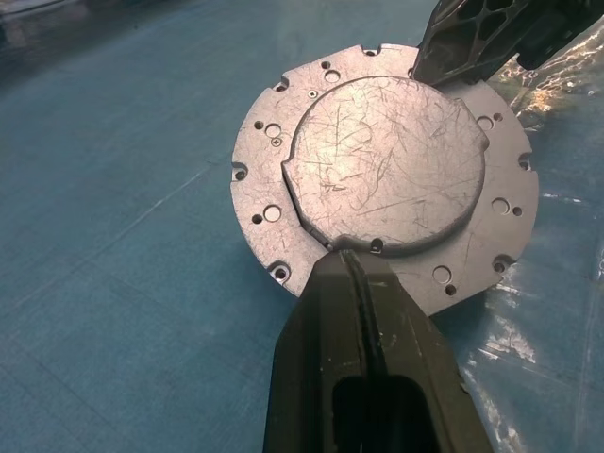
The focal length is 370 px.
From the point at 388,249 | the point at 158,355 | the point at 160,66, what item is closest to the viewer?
the point at 388,249

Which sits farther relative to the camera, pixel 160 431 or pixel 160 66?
pixel 160 66

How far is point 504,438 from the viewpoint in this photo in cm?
9.5

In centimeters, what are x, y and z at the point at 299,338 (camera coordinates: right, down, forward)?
(-0.1, 1.9, 6.6)

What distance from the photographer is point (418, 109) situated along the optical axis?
4.61 inches

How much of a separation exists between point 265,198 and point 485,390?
0.084m

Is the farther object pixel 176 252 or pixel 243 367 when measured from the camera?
pixel 176 252

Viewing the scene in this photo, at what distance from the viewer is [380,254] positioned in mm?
103

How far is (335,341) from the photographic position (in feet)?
0.206

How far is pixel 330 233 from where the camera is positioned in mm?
104

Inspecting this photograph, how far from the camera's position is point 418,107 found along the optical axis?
4.62 inches

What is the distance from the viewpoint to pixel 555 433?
0.310 feet

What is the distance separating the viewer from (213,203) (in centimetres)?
17.7

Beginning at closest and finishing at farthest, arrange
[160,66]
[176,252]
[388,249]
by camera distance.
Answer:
1. [388,249]
2. [176,252]
3. [160,66]

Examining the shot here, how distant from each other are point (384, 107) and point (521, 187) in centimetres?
4.8

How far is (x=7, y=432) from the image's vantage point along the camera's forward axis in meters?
0.118

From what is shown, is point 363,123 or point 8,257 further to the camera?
point 8,257

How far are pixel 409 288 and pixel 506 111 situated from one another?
0.070m

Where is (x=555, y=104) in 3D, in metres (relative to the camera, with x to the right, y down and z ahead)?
(0.130, -0.065, 0.189)

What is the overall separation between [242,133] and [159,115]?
0.151m

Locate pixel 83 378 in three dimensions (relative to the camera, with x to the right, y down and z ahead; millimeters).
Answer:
(-75, 51, 126)
